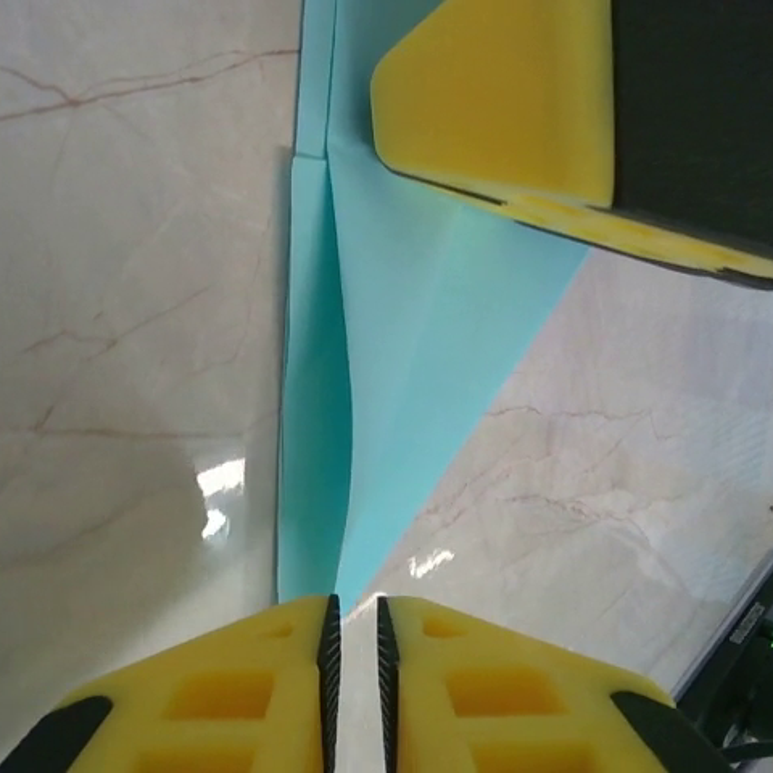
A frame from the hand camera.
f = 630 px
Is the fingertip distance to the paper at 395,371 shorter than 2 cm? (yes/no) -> no
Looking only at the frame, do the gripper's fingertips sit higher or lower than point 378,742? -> higher
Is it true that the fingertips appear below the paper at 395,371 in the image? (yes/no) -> yes
